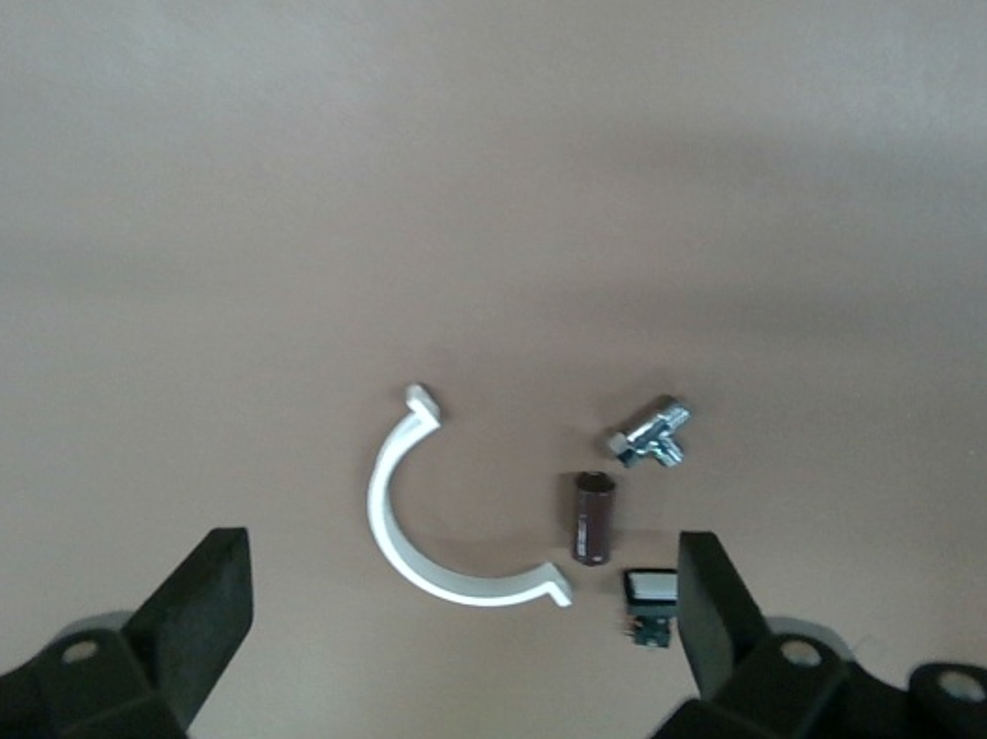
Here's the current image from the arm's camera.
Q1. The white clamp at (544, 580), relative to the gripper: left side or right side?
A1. Right

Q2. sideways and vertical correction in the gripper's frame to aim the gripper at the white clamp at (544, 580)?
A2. 0.035 m right, 0.180 m down

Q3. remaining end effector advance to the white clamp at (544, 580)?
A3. 0.358 m

